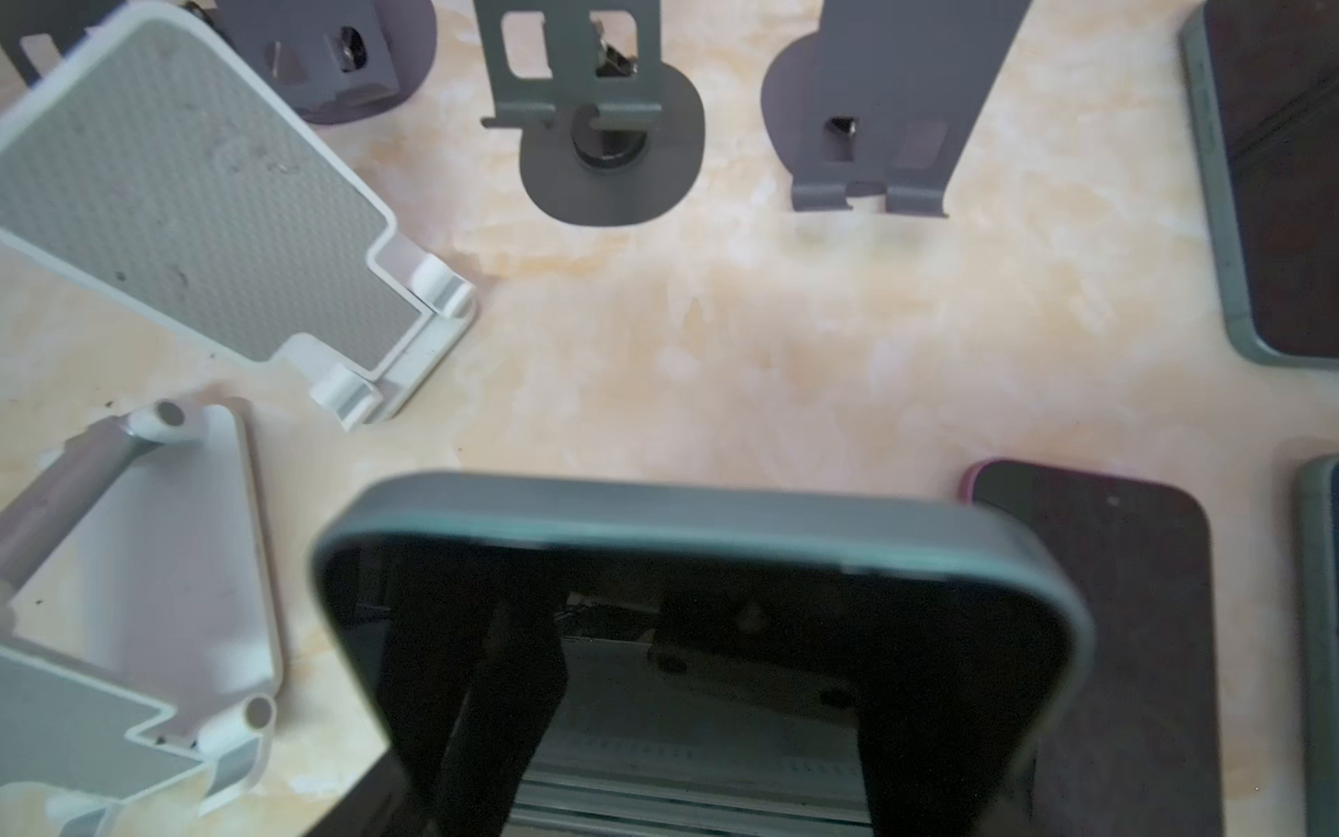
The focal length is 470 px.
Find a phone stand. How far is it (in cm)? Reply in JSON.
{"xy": [876, 91], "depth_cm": 15.7}
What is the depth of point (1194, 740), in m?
0.136
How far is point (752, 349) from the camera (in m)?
0.181
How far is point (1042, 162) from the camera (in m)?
0.189
